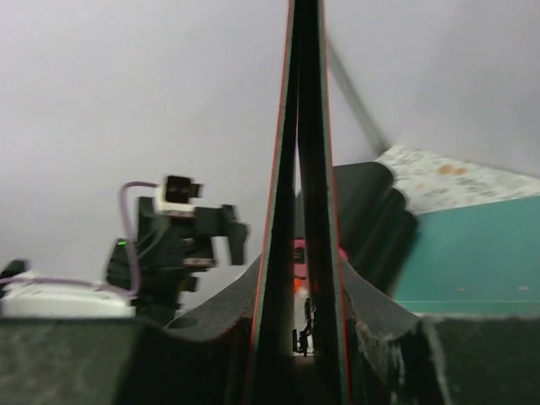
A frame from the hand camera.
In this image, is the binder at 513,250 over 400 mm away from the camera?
yes

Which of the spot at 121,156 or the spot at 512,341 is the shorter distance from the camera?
spot at 512,341

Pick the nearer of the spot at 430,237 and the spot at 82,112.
spot at 430,237

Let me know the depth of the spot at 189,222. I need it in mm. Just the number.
522

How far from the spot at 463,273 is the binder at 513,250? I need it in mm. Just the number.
86

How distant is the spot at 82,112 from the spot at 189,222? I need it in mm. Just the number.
455

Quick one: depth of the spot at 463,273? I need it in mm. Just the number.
569

